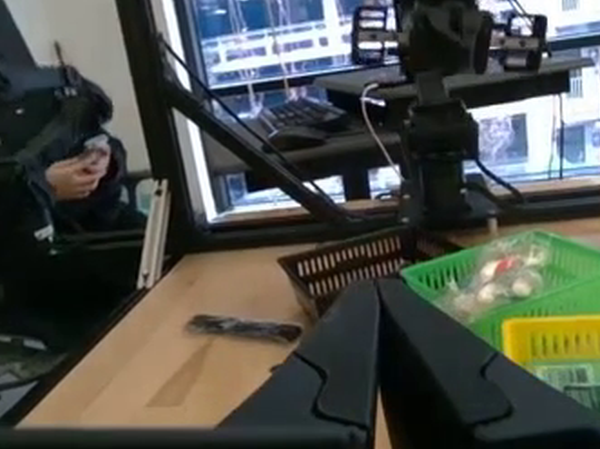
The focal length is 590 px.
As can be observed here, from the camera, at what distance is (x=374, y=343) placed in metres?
0.079

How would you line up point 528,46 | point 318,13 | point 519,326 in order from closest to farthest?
point 519,326
point 528,46
point 318,13

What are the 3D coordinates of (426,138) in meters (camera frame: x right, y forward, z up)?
(0.154, 0.702, 0.104)

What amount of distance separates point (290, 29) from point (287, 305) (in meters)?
3.036

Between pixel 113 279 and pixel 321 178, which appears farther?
pixel 321 178

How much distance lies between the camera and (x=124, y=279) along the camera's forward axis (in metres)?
0.872

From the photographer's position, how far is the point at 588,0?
10.689 ft

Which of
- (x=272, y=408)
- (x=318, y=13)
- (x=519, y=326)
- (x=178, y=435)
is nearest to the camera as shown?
(x=178, y=435)

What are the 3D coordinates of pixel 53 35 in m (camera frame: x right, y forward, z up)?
(-1.436, 3.462, 1.110)

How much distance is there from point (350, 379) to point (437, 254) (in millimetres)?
551

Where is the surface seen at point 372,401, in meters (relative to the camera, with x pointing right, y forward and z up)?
(0.008, 0.064, -0.019)

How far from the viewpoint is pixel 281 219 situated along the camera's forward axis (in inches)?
33.25

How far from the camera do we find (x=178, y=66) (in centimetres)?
79.8

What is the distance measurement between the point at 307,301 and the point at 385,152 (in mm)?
586

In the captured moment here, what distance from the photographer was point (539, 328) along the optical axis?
389 mm

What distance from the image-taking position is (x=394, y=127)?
3.565 feet

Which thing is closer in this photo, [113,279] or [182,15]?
[113,279]

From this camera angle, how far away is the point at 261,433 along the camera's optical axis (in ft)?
0.118

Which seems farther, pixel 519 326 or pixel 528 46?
pixel 528 46

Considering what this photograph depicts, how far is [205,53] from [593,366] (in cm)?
347.4

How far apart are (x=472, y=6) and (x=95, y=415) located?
47.9 cm

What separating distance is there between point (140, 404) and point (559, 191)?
1.921 feet

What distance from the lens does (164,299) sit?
0.694 meters
